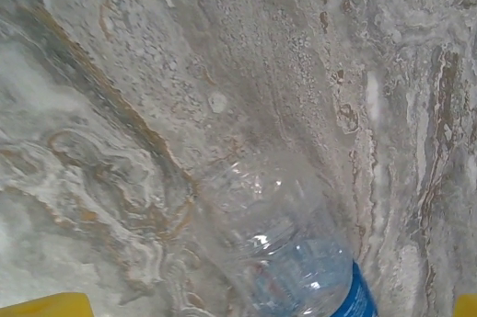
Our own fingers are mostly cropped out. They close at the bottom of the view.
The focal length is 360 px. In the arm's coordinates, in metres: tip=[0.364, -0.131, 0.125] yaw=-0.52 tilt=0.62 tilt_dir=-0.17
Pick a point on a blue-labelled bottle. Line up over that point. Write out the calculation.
Blue-labelled bottle: pixel (315, 304)
Going straight down, the gripper lands at: (149, 202)
Error right in the image ≈ 0.062 m
Error up in the image ≈ -0.050 m
Image right, in the arm's axes = (cos(yaw), sin(yaw)) = (cos(-0.52), sin(-0.52)) = (0.868, -0.497)
Image up, in the arm's axes = (-sin(yaw), cos(yaw)) = (0.497, 0.868)
Move = error right × image right + error up × image up = 0.062 × (0.868, -0.497) + (-0.050) × (0.497, 0.868) = (0.029, -0.074) m
New position = tip + move = (0.364, -0.131) + (0.029, -0.074) = (0.393, -0.205) m
Distance to move = √(0.029² + (-0.074)²) = 0.079 m
Lined up to begin with (within 0.02 m)? 0.079 ≥ 0.02, so no
